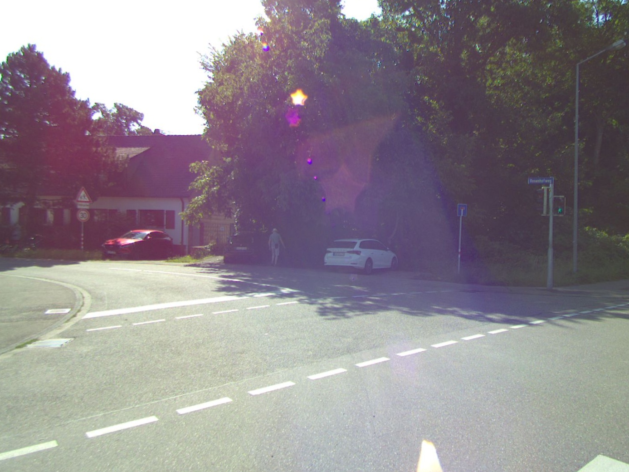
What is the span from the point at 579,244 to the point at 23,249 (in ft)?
92.6

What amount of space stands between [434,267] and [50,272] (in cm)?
1495

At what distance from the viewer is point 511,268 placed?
17.6 metres

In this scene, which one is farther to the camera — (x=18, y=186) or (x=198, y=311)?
(x=18, y=186)

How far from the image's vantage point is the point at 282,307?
8767 millimetres

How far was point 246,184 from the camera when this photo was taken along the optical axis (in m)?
21.6

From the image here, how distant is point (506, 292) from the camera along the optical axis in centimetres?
1250

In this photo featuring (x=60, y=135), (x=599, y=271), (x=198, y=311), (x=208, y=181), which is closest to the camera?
(x=198, y=311)

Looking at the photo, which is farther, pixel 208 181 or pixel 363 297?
pixel 208 181

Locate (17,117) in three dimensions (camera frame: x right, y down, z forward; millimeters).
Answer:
(-15137, -5824, 23817)

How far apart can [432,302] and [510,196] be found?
1848 centimetres

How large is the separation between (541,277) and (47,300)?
15.0 m

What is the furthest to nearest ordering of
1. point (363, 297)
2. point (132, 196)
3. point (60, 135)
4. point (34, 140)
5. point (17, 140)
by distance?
point (132, 196) → point (34, 140) → point (60, 135) → point (17, 140) → point (363, 297)

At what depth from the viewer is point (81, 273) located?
1511cm

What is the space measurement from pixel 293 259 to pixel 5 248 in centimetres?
1641

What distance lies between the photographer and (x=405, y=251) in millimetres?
22951

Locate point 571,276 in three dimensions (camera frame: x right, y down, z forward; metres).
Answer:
(9.69, 1.45, 16.50)

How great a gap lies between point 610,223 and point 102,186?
30173 millimetres

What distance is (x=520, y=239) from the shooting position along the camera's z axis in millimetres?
23870

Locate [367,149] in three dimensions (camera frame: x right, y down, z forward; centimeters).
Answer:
(244, -379, 2041)

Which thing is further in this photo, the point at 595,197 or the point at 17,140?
the point at 595,197

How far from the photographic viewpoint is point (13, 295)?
1038 centimetres

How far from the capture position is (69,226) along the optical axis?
91.7 ft
